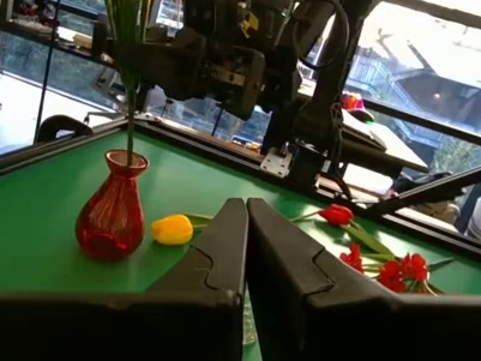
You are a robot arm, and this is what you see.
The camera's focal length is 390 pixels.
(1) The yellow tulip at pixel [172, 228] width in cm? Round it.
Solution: 5 cm
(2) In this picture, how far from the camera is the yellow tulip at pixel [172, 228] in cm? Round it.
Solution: 43 cm
